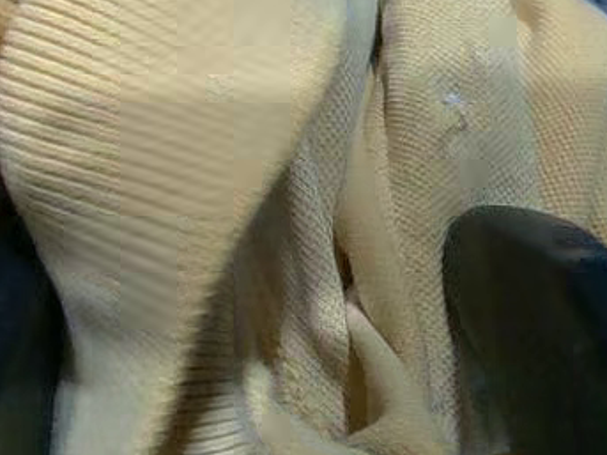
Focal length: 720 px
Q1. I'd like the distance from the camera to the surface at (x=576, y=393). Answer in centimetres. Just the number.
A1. 7.2

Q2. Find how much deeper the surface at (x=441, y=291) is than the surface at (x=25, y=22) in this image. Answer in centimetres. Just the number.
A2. 4.1

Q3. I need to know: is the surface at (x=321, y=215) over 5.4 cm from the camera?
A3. yep

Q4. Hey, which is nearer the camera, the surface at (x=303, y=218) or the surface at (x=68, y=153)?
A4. surface at (x=68, y=153)

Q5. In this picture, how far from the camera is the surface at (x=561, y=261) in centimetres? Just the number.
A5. 7.6

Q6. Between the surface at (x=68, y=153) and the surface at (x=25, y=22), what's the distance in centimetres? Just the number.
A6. 1.4

